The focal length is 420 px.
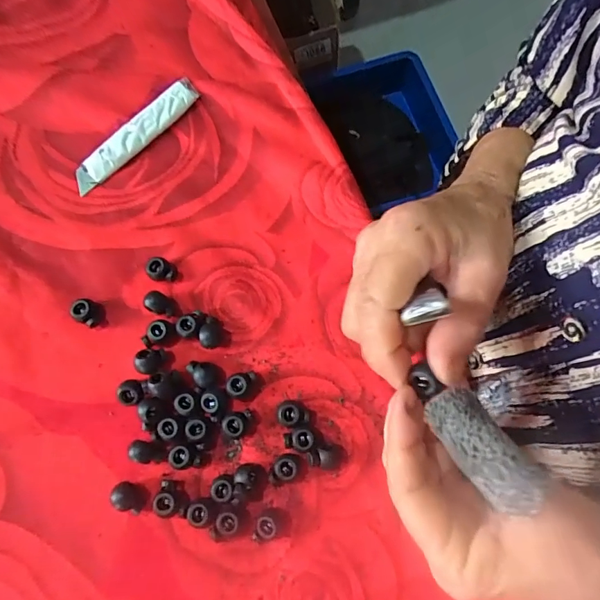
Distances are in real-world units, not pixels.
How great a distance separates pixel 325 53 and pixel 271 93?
1.350ft

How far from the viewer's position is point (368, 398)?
0.255 meters

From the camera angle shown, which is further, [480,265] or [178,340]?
[178,340]

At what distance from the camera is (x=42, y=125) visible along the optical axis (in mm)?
309

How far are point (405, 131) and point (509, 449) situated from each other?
59.7 cm

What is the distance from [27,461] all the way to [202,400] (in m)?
0.112

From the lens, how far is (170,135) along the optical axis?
0.309 metres

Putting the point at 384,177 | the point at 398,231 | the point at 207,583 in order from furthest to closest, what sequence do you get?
the point at 384,177 → the point at 207,583 → the point at 398,231

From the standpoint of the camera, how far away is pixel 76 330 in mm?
270

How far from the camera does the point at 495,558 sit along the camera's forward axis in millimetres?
169

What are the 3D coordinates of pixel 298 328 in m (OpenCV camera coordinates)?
(-0.001, 0.018, 0.266)

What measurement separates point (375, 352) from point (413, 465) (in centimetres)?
5.1

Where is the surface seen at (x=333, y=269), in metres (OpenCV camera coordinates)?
(0.022, -0.019, 0.274)

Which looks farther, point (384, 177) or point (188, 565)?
point (384, 177)

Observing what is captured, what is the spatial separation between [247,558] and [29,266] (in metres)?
0.229

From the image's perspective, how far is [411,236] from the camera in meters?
0.184

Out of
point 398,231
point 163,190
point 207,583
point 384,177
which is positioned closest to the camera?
point 398,231

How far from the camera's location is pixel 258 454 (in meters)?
0.251

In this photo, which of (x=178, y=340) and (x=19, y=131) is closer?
(x=178, y=340)

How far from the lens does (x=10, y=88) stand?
31.4cm

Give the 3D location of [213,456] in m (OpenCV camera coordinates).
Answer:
(-0.052, 0.094, 0.254)

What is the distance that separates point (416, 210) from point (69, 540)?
25.9 centimetres

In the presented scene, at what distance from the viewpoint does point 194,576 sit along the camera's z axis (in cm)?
23.6
